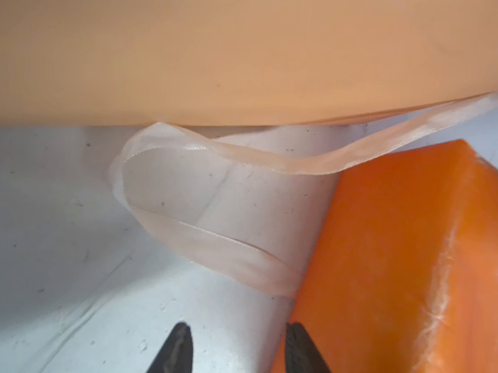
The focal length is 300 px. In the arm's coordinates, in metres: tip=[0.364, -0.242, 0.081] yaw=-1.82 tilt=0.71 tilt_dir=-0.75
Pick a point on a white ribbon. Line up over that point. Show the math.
White ribbon: at (193, 240)
Where the gripper would land: (198, 295)
Offset right in the picture ≈ -0.003 m
Offset up in the picture ≈ 0.025 m
Picture right, in the arm's axes = (cos(yaw), sin(yaw)) = (cos(-1.82), sin(-1.82)) = (-0.247, -0.969)
Picture up, in the arm's axes = (-sin(yaw), cos(yaw)) = (0.969, -0.247)
Move = offset right * picture right + offset up * picture up = -0.003 * (-0.247, -0.969) + 0.025 * (0.969, -0.247) = (0.025, -0.003) m
Goal = tip + move = (0.364, -0.242) + (0.025, -0.003) = (0.389, -0.245) m
Length of the move = sqrt(0.025^2 + (-0.003)^2) = 0.025 m
Already lined up (within 0.02 m)? 0.025 >= 0.02, so no
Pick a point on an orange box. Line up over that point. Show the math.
Orange box: at (423, 277)
Where the gripper would land: (198, 295)
Offset right in the picture ≈ 0.066 m
Offset up in the picture ≈ 0.015 m
Picture right, in the arm's axes = (cos(yaw), sin(yaw)) = (cos(-1.82), sin(-1.82)) = (-0.247, -0.969)
Picture up, in the arm's axes = (-sin(yaw), cos(yaw)) = (0.969, -0.247)
Move = offset right * picture right + offset up * picture up = 0.066 * (-0.247, -0.969) + 0.015 * (0.969, -0.247) = (-0.002, -0.068) m
Goal = tip + move = (0.364, -0.242) + (-0.002, -0.068) = (0.362, -0.310) m
Length of the move = sqrt((-0.002)^2 + (-0.068)^2) = 0.068 m
Already lined up (within 0.02 m)? 0.068 >= 0.02, so no
